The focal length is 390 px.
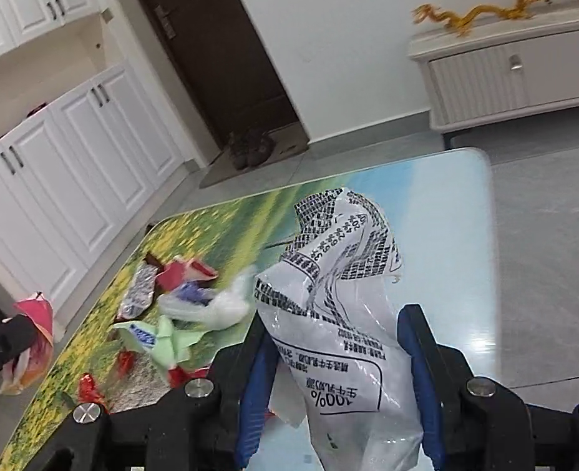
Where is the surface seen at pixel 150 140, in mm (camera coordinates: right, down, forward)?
(-917, -599, 2341)

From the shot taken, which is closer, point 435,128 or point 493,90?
point 493,90

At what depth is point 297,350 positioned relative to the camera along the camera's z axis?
3.45 inches

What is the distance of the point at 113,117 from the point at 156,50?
1.768 feet

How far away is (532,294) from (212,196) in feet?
5.549

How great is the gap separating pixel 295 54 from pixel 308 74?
10.4cm

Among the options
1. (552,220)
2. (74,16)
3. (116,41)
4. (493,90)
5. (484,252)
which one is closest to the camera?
(484,252)

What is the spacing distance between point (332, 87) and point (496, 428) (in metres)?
1.613

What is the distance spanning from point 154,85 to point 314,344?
2.547 m

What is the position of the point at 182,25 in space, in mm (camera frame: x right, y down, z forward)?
(-735, -1339, 2163)

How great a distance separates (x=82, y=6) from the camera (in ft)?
6.072

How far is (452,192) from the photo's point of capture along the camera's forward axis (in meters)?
0.361

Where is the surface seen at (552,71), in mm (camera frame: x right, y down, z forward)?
(803, -509, 905)

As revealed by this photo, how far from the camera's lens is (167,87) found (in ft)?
7.559

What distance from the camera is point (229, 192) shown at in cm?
198.0

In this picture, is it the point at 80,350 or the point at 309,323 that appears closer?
the point at 309,323

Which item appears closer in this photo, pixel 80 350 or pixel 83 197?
pixel 80 350

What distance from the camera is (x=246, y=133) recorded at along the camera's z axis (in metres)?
2.147

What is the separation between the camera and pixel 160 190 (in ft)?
7.817

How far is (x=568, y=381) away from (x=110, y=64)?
2821 mm

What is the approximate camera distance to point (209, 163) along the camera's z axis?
8.457ft

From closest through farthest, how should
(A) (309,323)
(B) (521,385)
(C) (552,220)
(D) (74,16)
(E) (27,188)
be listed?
(A) (309,323)
(B) (521,385)
(C) (552,220)
(E) (27,188)
(D) (74,16)

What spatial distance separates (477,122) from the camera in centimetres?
111.4
